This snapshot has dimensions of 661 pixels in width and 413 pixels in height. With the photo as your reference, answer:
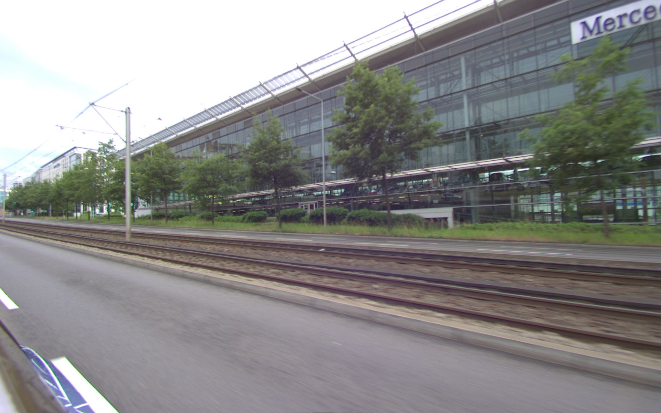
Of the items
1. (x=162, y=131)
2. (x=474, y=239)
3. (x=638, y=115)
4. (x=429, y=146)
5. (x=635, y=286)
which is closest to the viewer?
(x=635, y=286)

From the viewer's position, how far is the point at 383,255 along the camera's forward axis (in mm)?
11415

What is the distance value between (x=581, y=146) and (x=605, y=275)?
467 inches

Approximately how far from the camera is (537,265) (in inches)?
338

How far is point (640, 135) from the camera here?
47.3ft

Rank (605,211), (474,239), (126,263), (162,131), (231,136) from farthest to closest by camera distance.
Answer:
(162,131)
(231,136)
(474,239)
(605,211)
(126,263)

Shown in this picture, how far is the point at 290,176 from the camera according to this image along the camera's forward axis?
3129 centimetres

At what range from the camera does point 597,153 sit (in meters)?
15.9

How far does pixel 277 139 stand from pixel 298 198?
1937 cm

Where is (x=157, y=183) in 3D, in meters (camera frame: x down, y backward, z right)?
(-2.78, -45.53, -22.26)

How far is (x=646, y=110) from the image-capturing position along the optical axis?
45.3ft

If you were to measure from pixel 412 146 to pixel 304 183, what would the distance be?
1238 cm

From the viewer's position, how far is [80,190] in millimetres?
67707

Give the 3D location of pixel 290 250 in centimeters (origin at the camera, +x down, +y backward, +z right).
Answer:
(158, -1232, -127)

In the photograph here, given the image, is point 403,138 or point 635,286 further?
point 403,138

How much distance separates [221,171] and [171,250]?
1069 inches

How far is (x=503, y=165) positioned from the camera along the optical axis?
32074 millimetres

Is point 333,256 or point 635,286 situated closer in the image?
point 635,286

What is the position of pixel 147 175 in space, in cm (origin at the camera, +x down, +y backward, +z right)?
(-390, -4599, -2382)

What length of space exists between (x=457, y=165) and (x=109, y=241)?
28.3 metres

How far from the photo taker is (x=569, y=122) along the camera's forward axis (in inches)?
695

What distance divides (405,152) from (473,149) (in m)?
13.4

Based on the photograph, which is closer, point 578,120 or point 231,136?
point 578,120
